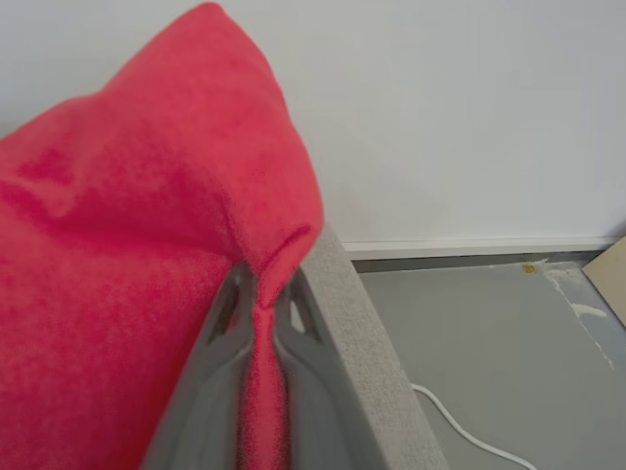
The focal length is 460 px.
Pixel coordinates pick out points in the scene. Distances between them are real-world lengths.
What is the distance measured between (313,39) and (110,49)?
138 mm

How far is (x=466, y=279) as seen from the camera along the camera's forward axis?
750 millimetres

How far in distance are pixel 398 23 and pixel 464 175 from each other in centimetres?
19.5

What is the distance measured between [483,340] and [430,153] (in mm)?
358

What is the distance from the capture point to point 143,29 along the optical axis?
0.292m

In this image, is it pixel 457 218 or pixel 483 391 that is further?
pixel 483 391

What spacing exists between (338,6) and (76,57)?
176 mm

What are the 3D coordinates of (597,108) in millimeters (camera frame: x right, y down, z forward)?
(283, -125, 475)

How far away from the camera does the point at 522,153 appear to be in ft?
1.612

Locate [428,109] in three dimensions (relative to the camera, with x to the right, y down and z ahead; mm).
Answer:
(99, -108, 406)

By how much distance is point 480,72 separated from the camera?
1.288ft

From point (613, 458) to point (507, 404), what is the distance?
0.165 metres

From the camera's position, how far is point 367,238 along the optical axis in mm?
518

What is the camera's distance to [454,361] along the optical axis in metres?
0.638

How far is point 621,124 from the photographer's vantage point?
0.517 meters

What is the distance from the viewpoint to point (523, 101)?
0.431m

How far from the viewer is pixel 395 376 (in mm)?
229

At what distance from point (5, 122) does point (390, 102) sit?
29.2 centimetres

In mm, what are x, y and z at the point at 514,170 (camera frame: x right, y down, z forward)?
(217, -69, 511)
